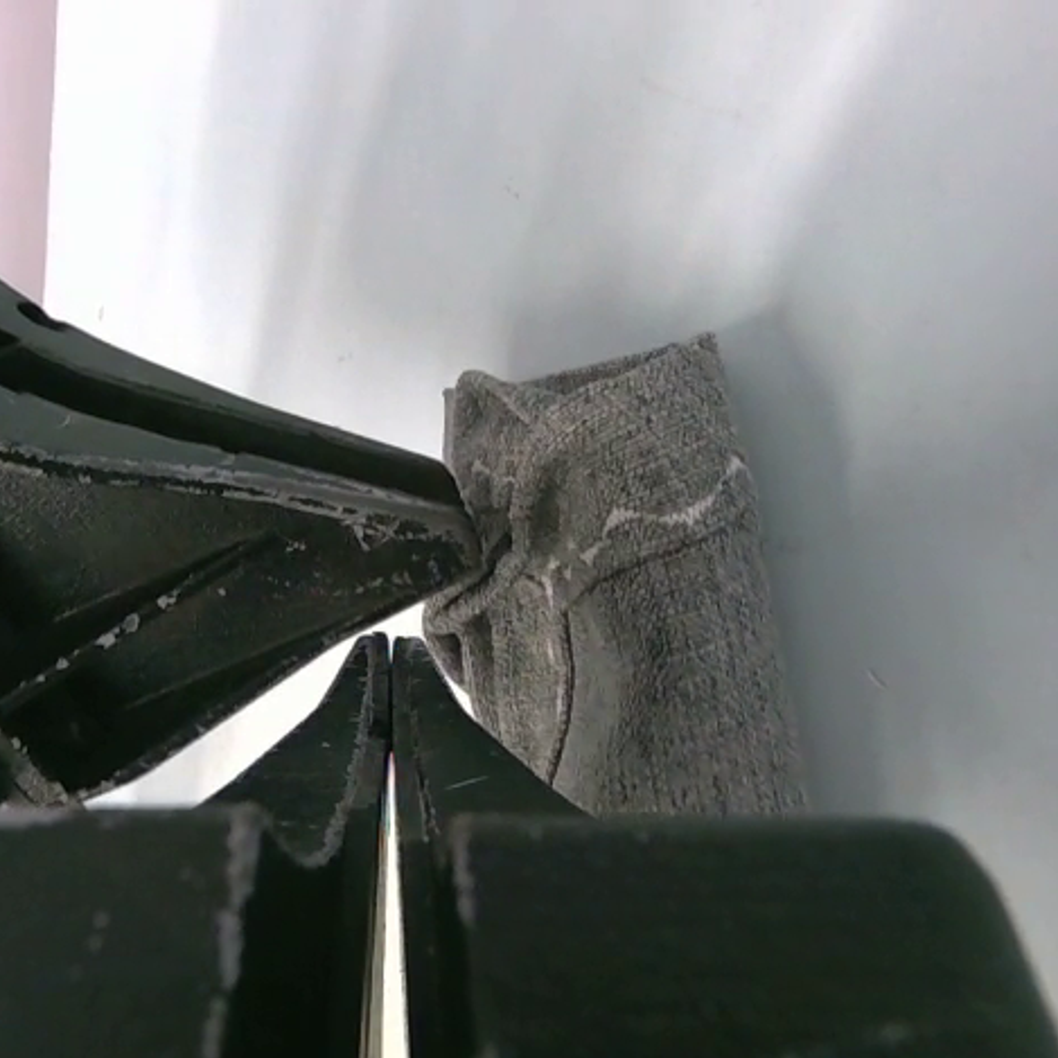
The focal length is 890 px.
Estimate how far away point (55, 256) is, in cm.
49.5
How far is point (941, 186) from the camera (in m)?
0.128
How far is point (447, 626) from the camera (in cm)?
17.9
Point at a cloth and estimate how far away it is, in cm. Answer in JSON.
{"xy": [607, 641], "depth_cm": 15.1}
